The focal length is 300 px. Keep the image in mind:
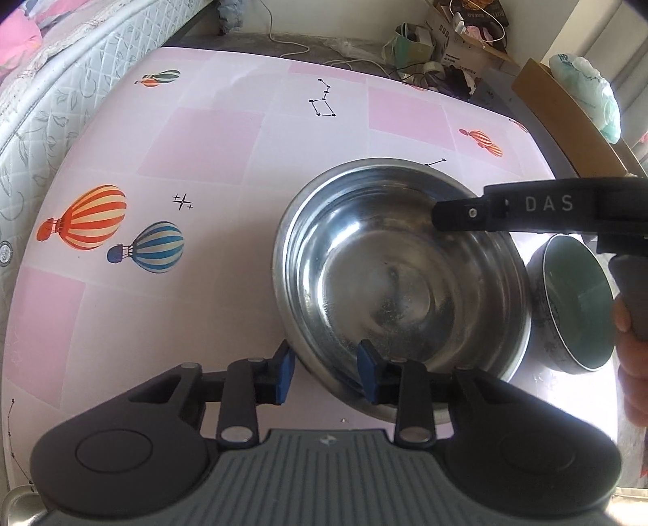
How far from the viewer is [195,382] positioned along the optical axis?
8.1 cm

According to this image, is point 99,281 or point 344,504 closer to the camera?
point 344,504

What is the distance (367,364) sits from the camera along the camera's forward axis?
0.11 meters

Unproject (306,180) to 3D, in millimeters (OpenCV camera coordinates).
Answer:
(-16, -78, 239)

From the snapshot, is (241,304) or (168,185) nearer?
(241,304)

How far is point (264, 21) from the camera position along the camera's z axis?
3.713 ft

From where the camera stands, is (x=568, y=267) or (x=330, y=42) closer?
(x=568, y=267)

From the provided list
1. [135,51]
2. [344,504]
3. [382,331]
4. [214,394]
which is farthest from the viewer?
[135,51]

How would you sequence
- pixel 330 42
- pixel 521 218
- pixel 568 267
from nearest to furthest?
pixel 521 218, pixel 568 267, pixel 330 42

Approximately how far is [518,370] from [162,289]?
0.910 ft

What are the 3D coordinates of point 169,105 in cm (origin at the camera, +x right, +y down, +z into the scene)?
(-16.7, -18.1, 25.2)

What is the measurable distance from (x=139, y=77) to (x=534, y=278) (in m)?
0.46

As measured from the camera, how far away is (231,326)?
0.18 meters

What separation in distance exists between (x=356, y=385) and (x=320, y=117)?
0.846ft

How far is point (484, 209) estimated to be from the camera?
0.486 feet

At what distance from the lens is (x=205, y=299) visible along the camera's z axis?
0.613 ft

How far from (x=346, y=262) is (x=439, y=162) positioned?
0.579ft

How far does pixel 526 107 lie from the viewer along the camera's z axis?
1.826 ft

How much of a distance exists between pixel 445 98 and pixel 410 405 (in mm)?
413

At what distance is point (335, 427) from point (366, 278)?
0.09 m

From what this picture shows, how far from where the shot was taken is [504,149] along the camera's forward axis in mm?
314

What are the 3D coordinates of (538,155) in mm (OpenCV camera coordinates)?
(309, -174, 333)

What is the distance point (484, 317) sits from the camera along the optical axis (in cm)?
17.0
